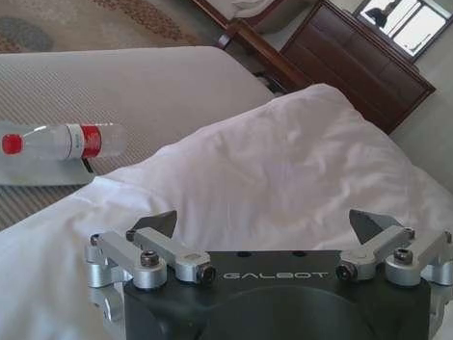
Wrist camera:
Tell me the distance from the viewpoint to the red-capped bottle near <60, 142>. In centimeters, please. 63.1 cm
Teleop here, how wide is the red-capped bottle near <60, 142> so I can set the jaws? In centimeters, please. 5.9 cm
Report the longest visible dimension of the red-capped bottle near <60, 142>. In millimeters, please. 212 mm
